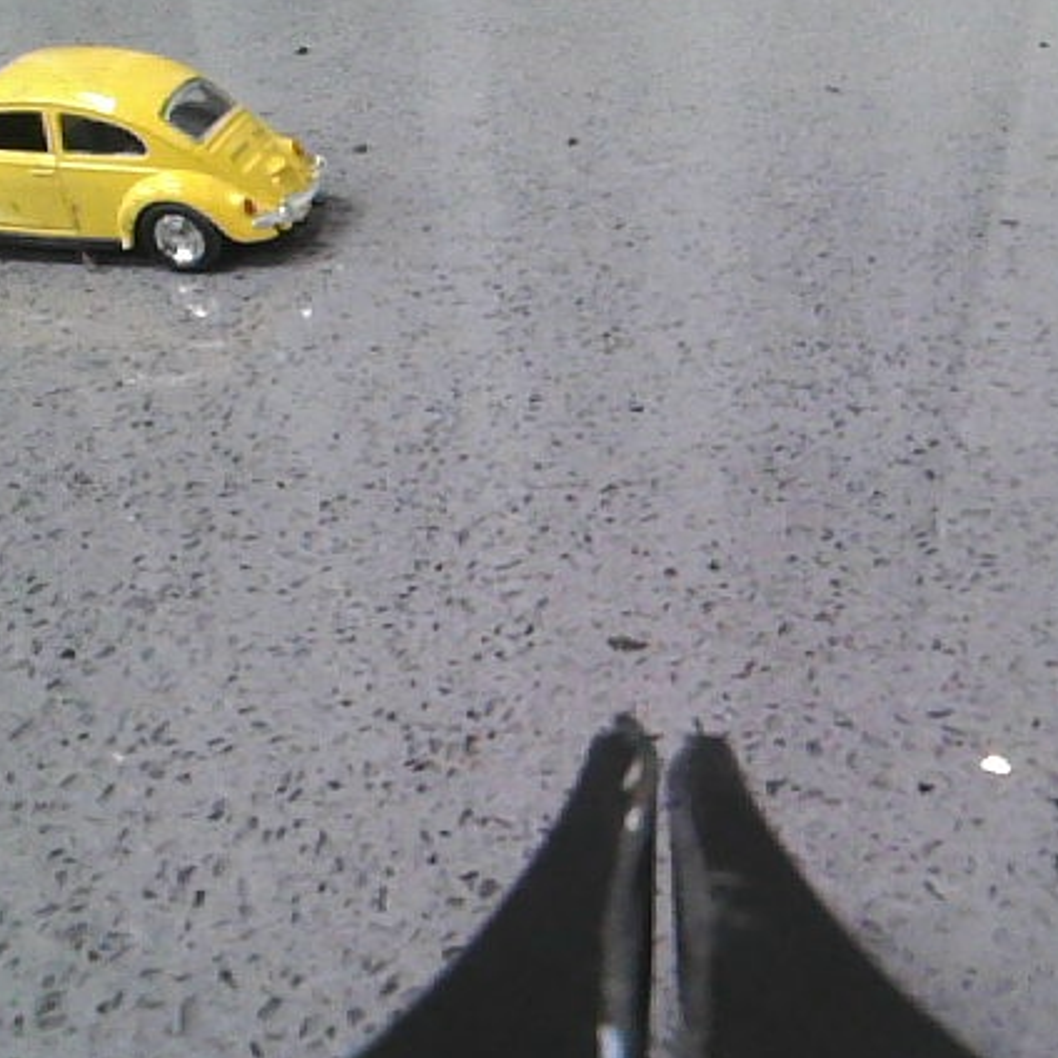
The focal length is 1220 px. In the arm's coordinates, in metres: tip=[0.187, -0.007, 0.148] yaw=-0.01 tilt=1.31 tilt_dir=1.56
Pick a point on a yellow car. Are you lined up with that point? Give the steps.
Yellow car: pixel (88, 143)
Where the gripper would land if lowered straight down: (675, 1042)
Offset right in the picture ≈ -0.127 m
Offset up in the picture ≈ 0.198 m
Picture right, in the arm's axes = (cos(yaw), sin(yaw)) = (cos(-0.01), sin(-0.01)) = (1.000, -0.010)
Picture up, in the arm's axes = (-sin(yaw), cos(yaw)) = (0.010, 1.000)
Move = offset right × picture right + offset up × picture up = -0.127 × (1.000, -0.010) + 0.198 × (0.010, 1.000) = (-0.125, 0.199) m
Goal = tip + move = (0.187, -0.007) + (-0.125, 0.199) = (0.062, 0.192) m
Distance to move = √((-0.125)² + 0.199²) = 0.235 m
Lined up (within 0.02 m)? 0.235 ≥ 0.02, so no
